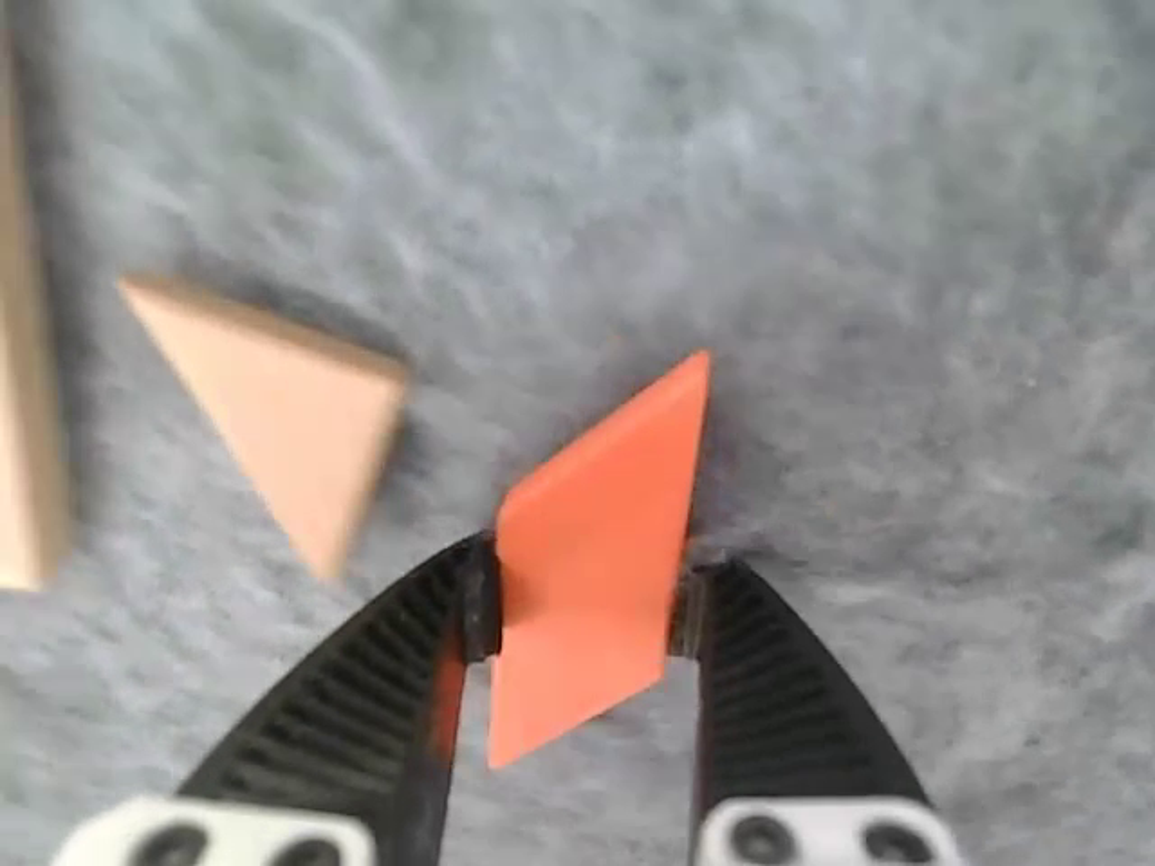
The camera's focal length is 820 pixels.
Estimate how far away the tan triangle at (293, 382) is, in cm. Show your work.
True span ≈ 2.1 cm
Edges: (219, 433), (352, 343)
Apparent span = √((352 − 219)² + (433 − 343)²) = 161 px
Distance = focal length × true span ÷ apparent span = 820 × 2.1 ÷ 161 = 10.7 cm
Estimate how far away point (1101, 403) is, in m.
0.114
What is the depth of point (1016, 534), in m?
0.124
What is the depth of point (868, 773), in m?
0.082
